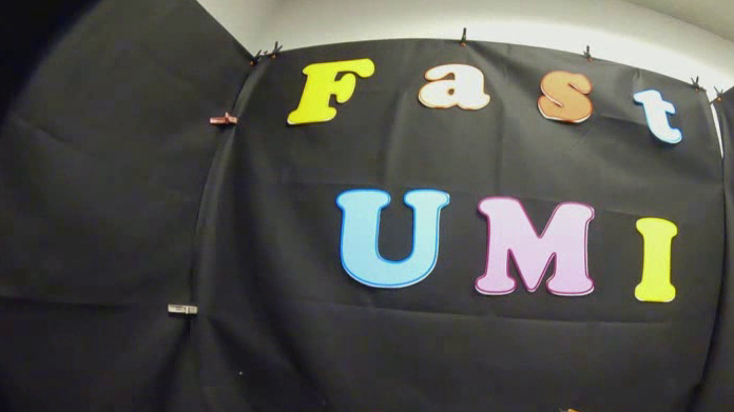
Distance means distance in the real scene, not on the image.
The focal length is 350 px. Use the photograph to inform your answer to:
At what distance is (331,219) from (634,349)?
103.9cm

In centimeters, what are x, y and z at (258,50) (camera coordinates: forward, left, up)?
(157.3, 63.5, 94.6)

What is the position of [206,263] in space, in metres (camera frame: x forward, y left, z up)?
(1.129, 0.588, -0.193)

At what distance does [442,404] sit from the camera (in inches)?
31.16

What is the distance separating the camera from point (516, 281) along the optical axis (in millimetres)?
858

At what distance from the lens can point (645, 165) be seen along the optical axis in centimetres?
90.1

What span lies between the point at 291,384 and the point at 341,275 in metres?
0.429

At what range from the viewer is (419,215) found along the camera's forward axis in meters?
0.991

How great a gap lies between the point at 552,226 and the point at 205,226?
117.5 cm

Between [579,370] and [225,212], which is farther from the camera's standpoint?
[225,212]

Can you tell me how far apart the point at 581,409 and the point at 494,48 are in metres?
1.518

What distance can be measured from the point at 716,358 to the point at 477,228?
1018 millimetres

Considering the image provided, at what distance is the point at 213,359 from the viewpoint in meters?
1.002

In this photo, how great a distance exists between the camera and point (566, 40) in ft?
3.879

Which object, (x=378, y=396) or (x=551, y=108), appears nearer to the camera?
(x=378, y=396)

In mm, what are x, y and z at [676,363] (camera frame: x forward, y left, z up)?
(650, -957, -544)

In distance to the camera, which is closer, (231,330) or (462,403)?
(462,403)

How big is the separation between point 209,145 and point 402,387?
122.5 centimetres

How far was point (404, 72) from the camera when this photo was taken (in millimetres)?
1231

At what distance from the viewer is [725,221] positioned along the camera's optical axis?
0.756 m

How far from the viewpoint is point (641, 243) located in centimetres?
81.4
